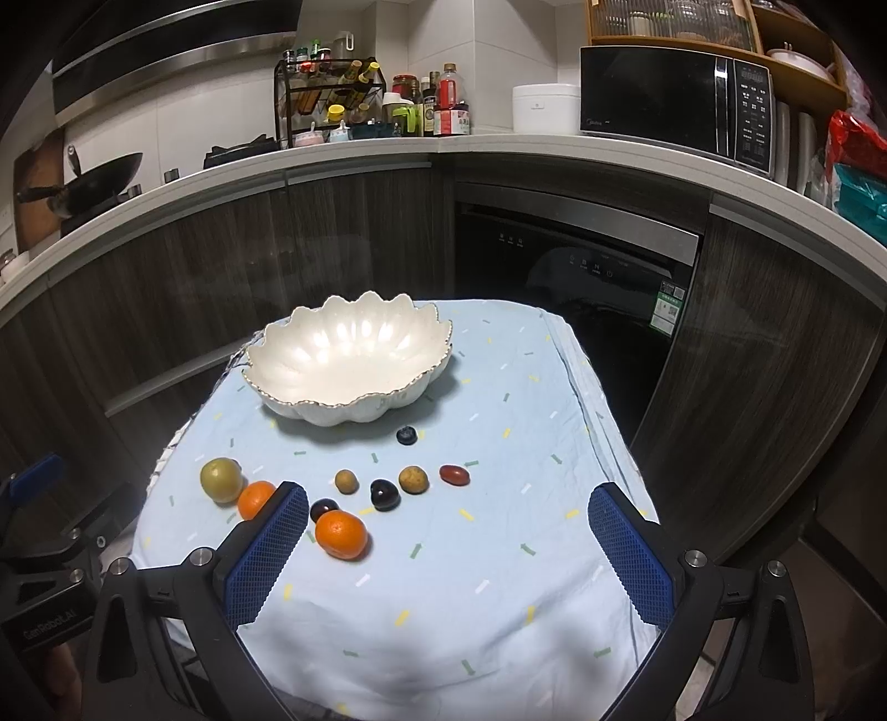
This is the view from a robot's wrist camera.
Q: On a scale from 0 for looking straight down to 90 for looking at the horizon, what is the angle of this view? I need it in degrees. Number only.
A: 57
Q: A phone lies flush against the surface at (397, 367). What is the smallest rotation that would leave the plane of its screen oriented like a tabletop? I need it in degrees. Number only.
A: 3
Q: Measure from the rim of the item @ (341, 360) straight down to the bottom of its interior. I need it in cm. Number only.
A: 6.0
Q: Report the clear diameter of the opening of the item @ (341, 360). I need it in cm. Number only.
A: 27.0
